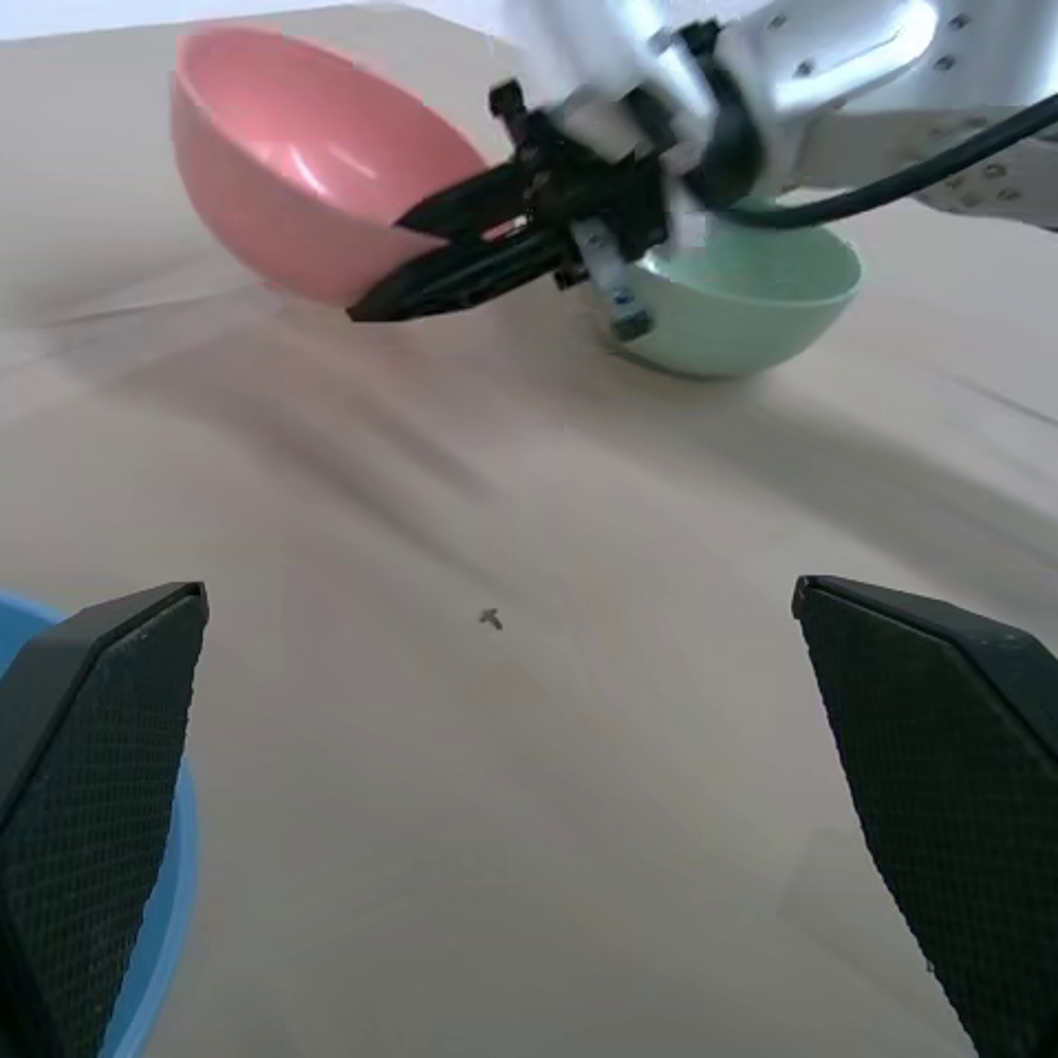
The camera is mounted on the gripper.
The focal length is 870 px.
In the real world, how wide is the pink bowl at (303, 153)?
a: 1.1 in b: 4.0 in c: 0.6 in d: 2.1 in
b

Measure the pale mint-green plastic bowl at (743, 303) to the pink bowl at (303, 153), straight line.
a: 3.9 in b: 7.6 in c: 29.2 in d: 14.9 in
b

